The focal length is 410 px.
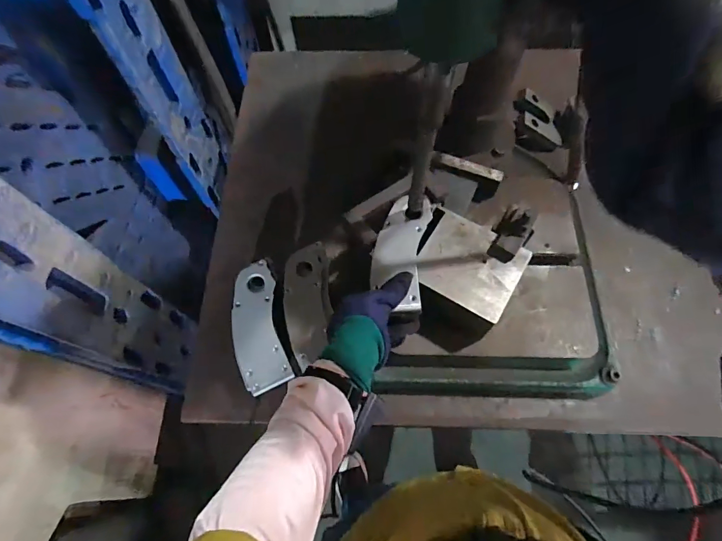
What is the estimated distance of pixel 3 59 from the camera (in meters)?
0.575

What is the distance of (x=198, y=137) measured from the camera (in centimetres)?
88.3

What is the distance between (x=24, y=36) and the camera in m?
0.591

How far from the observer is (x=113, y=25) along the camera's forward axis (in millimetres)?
609

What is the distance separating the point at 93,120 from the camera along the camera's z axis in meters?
0.747

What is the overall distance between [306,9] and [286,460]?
4.397 feet

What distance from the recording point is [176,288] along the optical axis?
1.063m

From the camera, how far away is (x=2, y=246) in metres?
0.471

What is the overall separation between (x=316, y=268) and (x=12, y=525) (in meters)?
0.717

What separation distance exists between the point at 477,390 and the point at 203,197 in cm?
75.4

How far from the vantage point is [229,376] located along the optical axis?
0.637 metres

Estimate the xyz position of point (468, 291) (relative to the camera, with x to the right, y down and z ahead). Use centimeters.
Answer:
(13.5, 2.6, 50.9)

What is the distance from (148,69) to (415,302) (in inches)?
24.30

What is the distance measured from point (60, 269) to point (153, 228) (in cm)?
42.6

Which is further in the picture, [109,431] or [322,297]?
[109,431]

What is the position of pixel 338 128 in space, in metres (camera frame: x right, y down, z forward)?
(-0.045, -0.277, 0.794)

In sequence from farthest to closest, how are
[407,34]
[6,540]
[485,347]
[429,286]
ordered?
[6,540] > [485,347] > [429,286] > [407,34]

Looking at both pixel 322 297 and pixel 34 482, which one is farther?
pixel 34 482

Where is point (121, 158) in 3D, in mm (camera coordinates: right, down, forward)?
(-493, -230, 835)

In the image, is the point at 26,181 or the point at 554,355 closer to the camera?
the point at 554,355

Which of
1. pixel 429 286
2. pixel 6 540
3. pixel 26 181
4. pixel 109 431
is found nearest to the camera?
pixel 429 286

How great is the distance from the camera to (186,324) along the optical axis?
0.915 meters

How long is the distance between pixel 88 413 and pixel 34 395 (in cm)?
17.0
